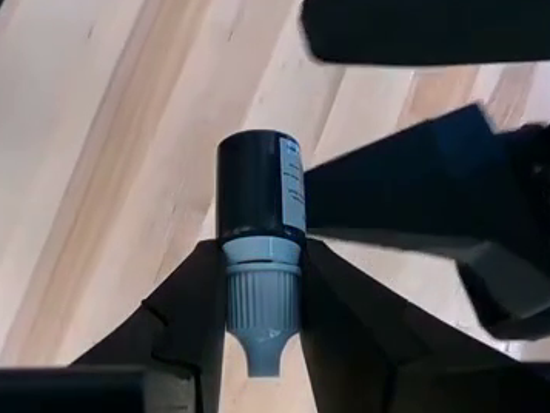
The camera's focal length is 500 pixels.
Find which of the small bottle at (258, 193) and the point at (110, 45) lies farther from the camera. point at (110, 45)
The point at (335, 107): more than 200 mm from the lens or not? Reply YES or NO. YES
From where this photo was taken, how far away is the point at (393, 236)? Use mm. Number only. 128
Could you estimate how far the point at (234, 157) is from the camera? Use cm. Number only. 10.1
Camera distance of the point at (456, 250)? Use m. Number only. 0.134
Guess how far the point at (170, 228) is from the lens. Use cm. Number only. 26.7
